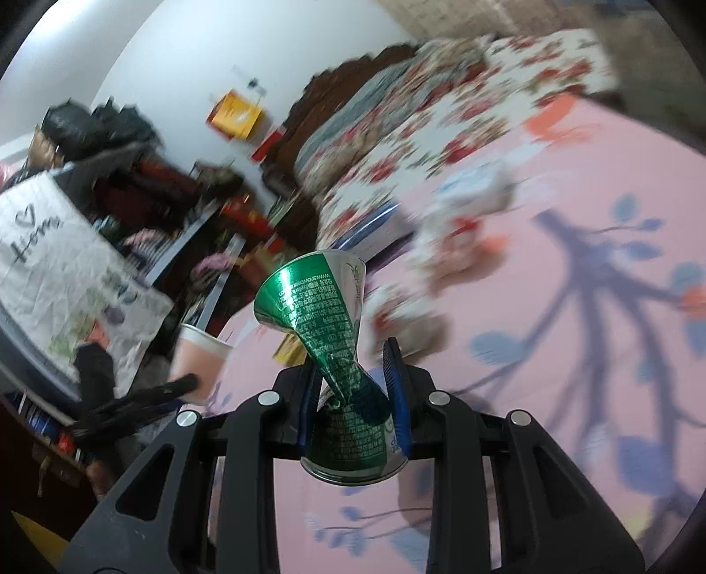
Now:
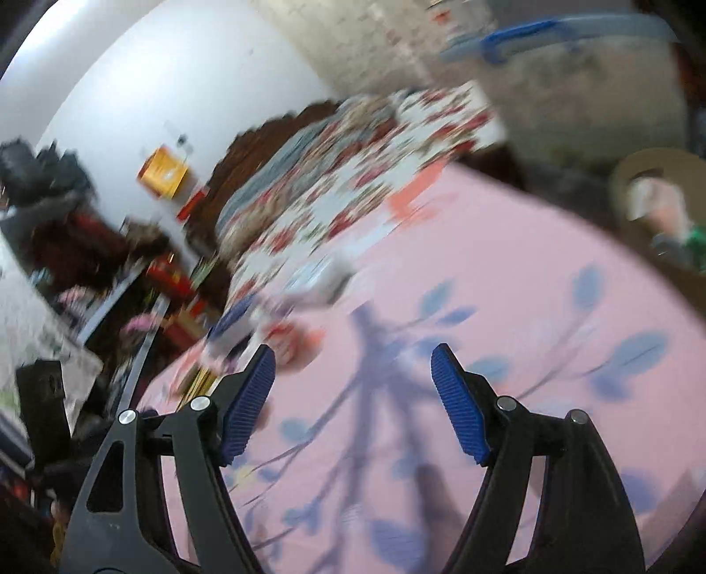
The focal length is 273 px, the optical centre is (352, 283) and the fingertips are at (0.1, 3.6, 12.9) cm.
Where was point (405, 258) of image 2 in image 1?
[575, 170]
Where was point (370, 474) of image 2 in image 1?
[614, 383]
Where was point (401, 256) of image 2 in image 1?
[570, 169]
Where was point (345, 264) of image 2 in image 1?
[508, 173]
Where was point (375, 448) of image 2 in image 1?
[614, 353]
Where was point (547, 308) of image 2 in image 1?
out of view
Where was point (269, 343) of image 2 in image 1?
[457, 238]
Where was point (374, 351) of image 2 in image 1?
[582, 252]
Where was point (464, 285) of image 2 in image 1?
[649, 198]
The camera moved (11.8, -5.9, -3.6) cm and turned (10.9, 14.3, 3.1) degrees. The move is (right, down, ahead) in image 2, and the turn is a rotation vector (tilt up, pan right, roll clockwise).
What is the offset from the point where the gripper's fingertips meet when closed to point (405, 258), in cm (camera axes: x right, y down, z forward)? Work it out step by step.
Match in image 1: (575, 170)
Lens distortion: too large to triangulate
Depth by eye ≈ 31.4 cm
Right of the camera = (x − centre x) × depth ÷ focal length = (405 − 352) × 31.4 ÷ 273 = 6.1 cm
Down from the camera = (y − centre y) × depth ÷ focal length = (258 − 283) × 31.4 ÷ 273 = -2.9 cm
From the fingertips = (right, down, depth) − fingertips = (6.1, -2.9, 31.4) − (0.1, 3.6, 12.9) = (6.0, -6.5, 18.5) cm
Would the fingertips close on that exact spot? no
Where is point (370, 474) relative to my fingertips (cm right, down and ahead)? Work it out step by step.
Match in image 1: (614, 383)
Lens distortion: too large to triangulate
Depth by eye ≈ 15.3 cm
Right of the camera ≈ 1.2 cm
Down from the camera ≈ 13.1 cm
From the fingertips = (right, down, depth) − fingertips = (1.2, 13.1, 15.3) − (0.1, 3.6, 12.9) = (1.1, 9.5, 2.4) cm
Would the fingertips close on that exact spot? no
